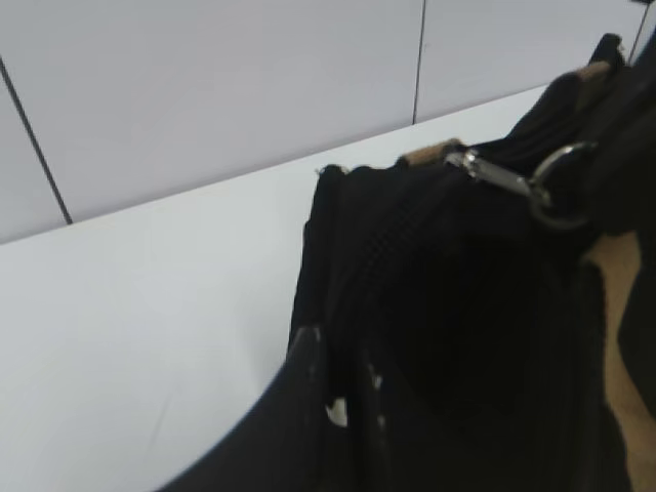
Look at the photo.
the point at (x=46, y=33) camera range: 39.4 cm.
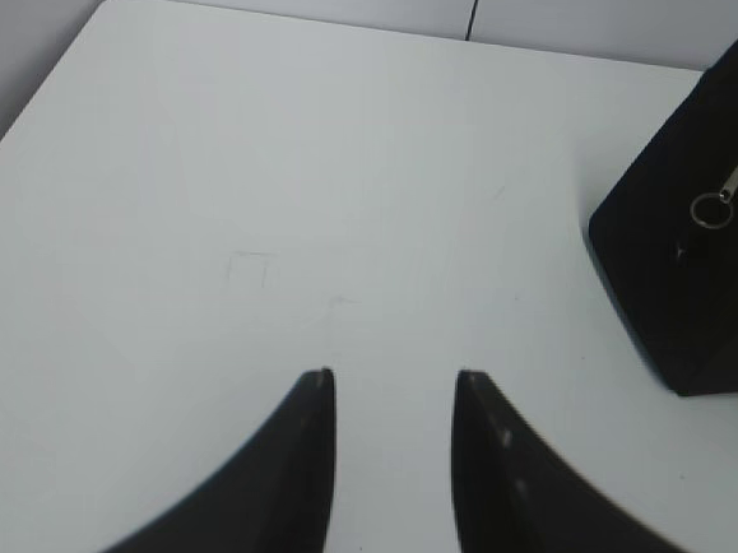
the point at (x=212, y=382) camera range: 37.9 cm.
